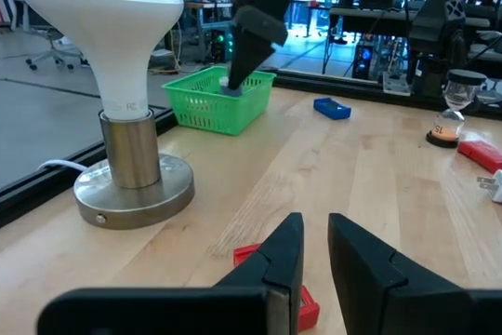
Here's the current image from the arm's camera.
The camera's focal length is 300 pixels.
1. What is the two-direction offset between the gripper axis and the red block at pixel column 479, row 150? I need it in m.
0.234 metres right, 0.049 metres down
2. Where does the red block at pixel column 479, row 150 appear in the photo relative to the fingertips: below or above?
above
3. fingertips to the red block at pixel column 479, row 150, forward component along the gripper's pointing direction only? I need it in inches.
10.6 inches
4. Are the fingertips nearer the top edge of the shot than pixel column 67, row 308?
yes
